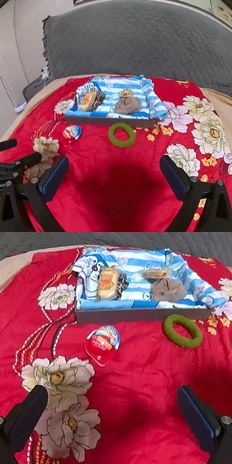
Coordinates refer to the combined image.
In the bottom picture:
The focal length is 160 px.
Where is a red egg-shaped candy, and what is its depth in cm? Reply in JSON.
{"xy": [103, 344], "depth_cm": 25.3}
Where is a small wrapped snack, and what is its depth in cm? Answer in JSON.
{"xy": [155, 273], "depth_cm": 37.0}
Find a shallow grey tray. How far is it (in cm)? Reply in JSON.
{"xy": [142, 315], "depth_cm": 30.8}
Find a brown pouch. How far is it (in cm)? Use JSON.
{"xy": [168, 289], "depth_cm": 33.9}
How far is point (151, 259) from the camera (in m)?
0.435
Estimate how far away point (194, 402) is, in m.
0.085
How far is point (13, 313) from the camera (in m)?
0.302
